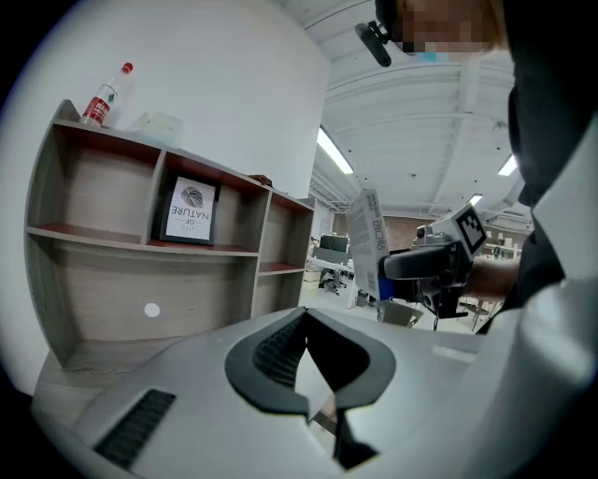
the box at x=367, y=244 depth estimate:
19 cm.
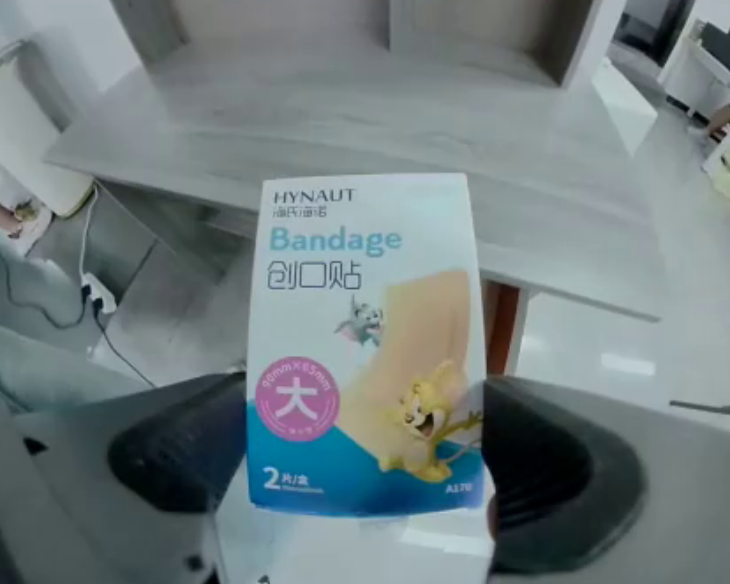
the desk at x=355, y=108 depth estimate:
26 cm.
